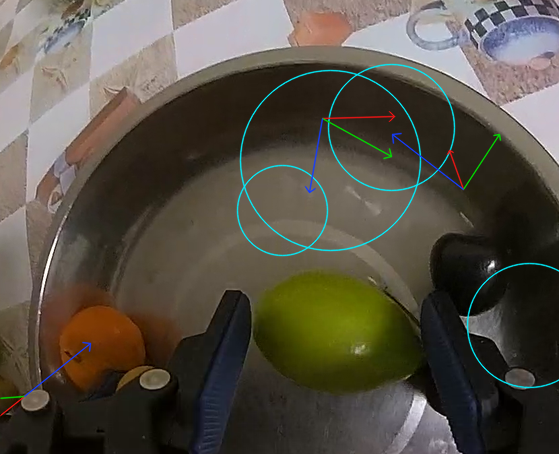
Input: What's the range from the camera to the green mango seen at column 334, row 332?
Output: 118mm
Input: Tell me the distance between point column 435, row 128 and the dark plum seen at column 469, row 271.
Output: 50mm
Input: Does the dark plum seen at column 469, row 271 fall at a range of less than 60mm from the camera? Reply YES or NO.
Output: NO
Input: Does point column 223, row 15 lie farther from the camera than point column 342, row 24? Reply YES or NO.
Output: YES
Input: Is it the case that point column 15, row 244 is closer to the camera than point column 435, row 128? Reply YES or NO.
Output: NO
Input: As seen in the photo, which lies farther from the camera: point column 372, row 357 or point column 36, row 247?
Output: point column 36, row 247
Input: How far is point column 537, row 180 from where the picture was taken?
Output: 107mm
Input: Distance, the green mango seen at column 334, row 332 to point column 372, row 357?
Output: 14mm
